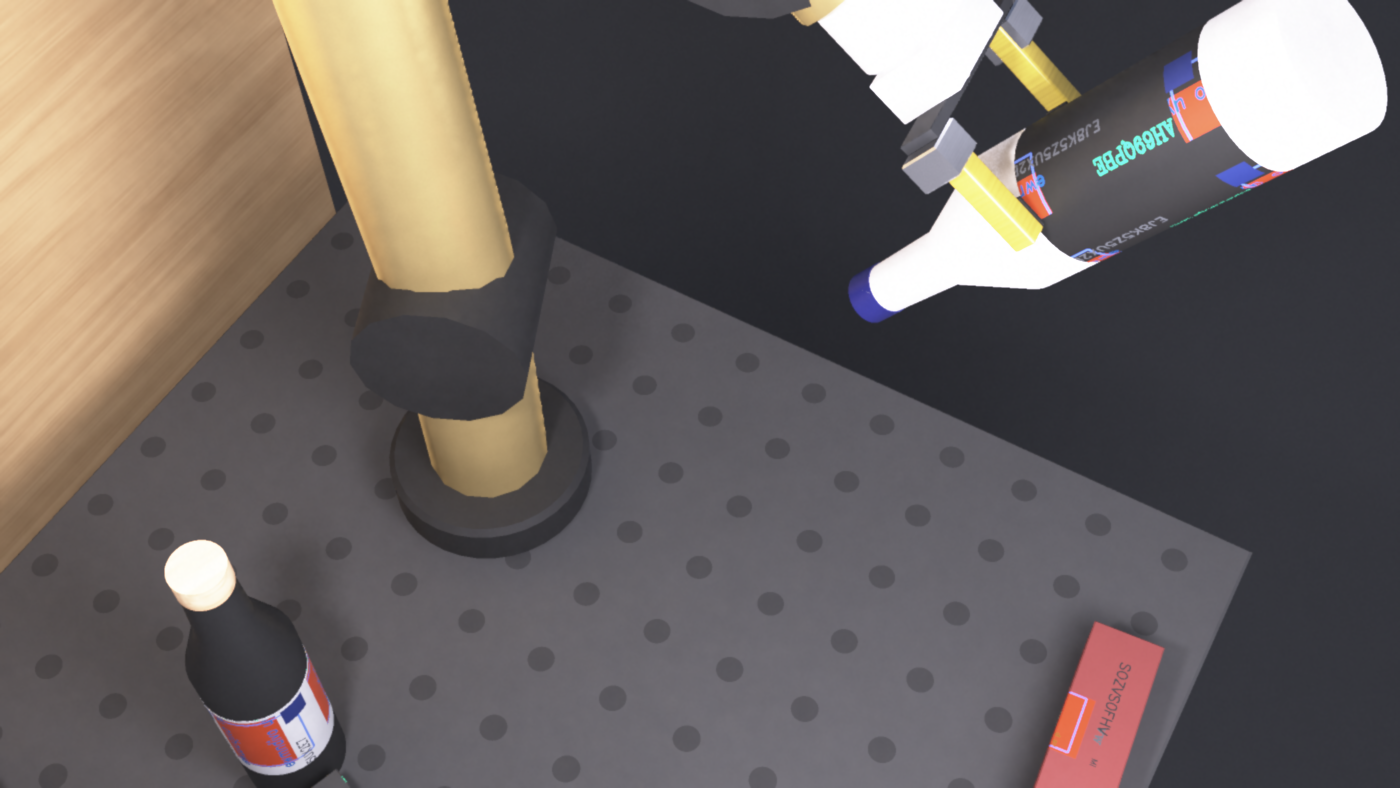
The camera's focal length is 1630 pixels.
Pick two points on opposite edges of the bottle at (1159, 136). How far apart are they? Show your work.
Actual size ≈ 30.3 cm
Endpoints: (849, 287), (1369, 35)
Size in the image = √((1369 − 849)² + (287 − 35)²) = 578 px
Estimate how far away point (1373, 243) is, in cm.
219.4
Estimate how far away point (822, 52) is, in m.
2.412
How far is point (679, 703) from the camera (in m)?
1.001
